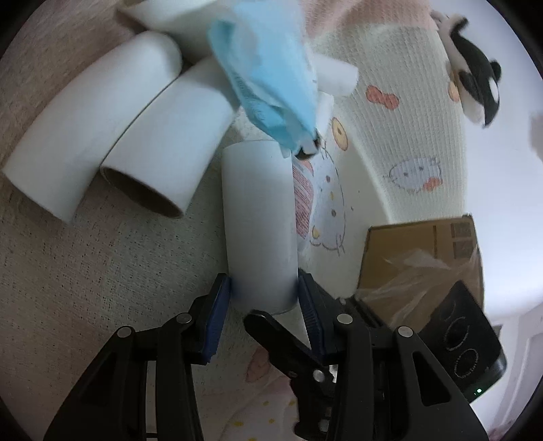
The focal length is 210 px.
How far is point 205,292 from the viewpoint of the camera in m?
0.120

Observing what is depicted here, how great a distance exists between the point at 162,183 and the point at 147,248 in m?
0.044

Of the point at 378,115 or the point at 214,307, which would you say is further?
the point at 378,115

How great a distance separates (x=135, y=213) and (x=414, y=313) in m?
0.297

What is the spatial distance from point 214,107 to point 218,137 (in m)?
0.017

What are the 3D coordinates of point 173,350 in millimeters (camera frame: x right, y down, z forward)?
(-33, 44, 58)

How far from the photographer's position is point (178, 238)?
112mm

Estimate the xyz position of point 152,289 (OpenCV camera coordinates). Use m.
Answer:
(-0.063, 0.035, 0.097)

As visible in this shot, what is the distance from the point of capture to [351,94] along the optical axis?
0.281 metres

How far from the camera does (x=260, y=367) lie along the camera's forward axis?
142 mm

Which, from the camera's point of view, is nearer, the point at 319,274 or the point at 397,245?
the point at 319,274

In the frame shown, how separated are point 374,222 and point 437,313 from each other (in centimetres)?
22.5

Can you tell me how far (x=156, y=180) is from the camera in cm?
7.3

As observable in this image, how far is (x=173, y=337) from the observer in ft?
0.210

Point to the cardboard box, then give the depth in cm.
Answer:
[421,258], 23.0 cm

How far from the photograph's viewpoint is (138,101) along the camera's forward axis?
0.069 metres

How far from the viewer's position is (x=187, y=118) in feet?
0.270

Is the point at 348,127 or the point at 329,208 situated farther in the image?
the point at 348,127
